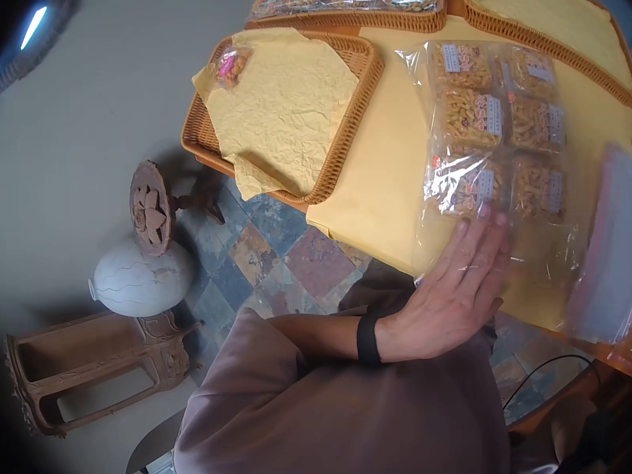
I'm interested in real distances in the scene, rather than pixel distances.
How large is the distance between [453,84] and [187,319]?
2.065m

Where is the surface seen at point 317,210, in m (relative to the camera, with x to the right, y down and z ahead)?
(0.002, -0.038, 0.347)

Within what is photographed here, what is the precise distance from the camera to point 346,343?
28.1cm

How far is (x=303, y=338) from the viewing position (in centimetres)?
30.4

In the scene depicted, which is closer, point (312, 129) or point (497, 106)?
point (497, 106)

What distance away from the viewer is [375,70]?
263mm

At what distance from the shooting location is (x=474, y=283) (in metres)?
0.182

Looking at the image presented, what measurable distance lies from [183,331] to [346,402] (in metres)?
1.758

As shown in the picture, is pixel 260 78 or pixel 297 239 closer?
pixel 260 78

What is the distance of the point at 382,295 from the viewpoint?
434mm

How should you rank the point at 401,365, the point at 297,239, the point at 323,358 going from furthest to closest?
the point at 297,239 > the point at 323,358 > the point at 401,365

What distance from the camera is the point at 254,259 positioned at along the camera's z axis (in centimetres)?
139.0

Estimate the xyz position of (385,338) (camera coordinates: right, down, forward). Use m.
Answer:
(0.074, 0.110, 0.239)

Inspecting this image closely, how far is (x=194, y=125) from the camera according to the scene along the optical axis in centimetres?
42.4

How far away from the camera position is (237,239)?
143.9 cm

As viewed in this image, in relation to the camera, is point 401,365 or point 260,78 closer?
point 401,365

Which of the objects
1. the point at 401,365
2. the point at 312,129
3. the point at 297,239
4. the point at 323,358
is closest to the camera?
the point at 401,365

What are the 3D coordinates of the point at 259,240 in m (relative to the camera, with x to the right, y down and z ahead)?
(-0.320, 0.018, 1.356)

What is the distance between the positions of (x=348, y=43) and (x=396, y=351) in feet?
1.332

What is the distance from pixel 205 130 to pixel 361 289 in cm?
45.9

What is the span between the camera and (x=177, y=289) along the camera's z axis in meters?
1.413

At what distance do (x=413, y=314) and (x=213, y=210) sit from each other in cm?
147.0

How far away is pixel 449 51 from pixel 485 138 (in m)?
0.111
